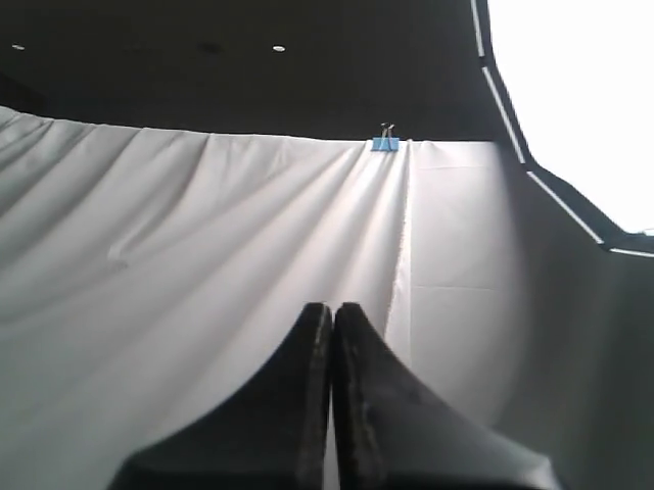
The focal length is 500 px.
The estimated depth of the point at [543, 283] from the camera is eight hundred thirty-one millimetres.
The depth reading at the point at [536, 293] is eight hundred twenty-nine millimetres.
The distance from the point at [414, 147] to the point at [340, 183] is one hundred forty-nine millimetres.
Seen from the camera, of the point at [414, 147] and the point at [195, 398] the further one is the point at [414, 147].
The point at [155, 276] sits eight hundred seventeen millimetres from the camera.
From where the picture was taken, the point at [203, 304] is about eight hundred three millimetres away.
